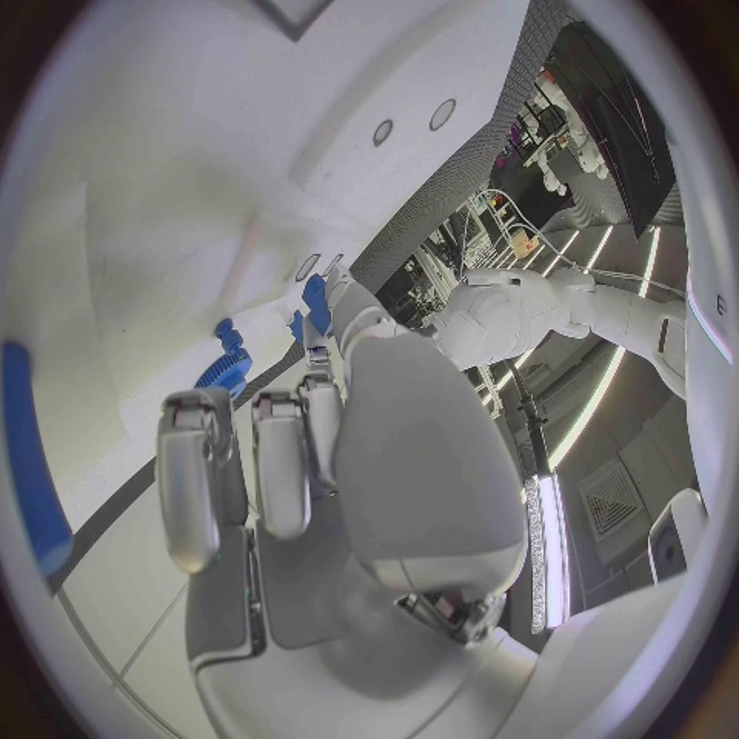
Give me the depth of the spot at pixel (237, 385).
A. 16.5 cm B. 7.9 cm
A
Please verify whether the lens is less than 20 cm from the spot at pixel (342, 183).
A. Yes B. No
A
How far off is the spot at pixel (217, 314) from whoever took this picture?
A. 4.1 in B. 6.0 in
A
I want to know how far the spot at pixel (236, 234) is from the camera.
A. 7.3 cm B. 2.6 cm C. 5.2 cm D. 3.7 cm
A
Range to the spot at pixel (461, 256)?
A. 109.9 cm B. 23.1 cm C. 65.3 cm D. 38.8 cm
C
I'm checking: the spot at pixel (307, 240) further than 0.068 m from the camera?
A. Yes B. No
A
